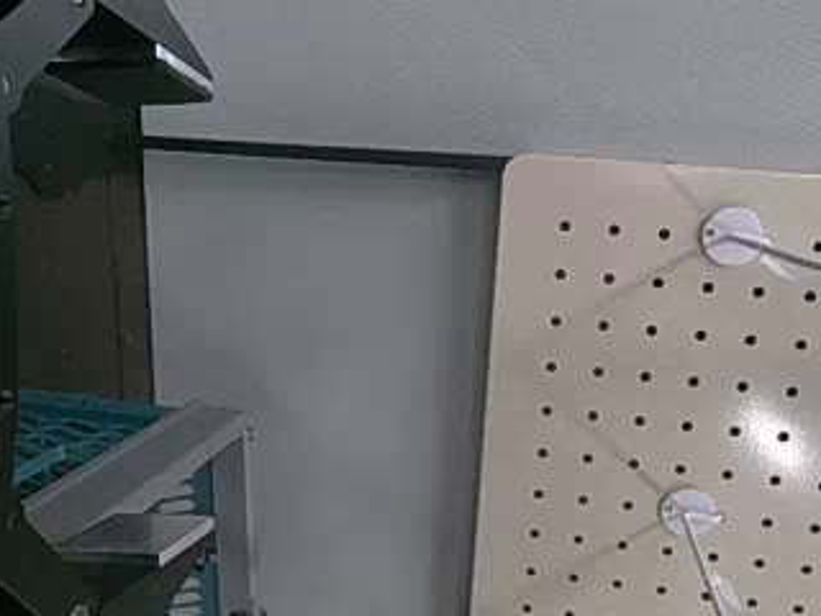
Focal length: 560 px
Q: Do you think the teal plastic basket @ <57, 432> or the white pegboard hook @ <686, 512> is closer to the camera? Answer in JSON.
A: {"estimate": "teal plastic basket"}
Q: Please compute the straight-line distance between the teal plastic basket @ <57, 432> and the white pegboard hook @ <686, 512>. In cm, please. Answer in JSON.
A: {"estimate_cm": 34.9}
